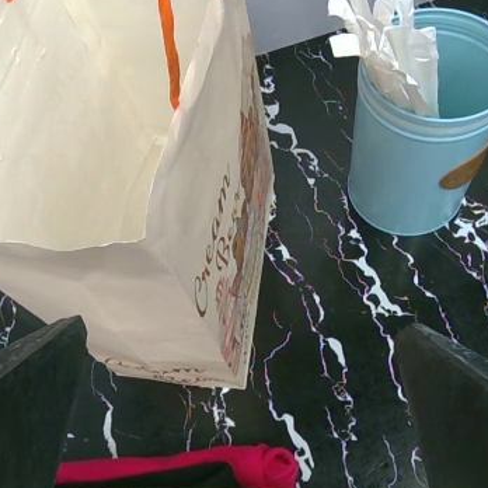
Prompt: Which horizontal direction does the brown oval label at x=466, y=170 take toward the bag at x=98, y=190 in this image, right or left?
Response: left

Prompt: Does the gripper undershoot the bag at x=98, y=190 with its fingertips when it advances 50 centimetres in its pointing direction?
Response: no

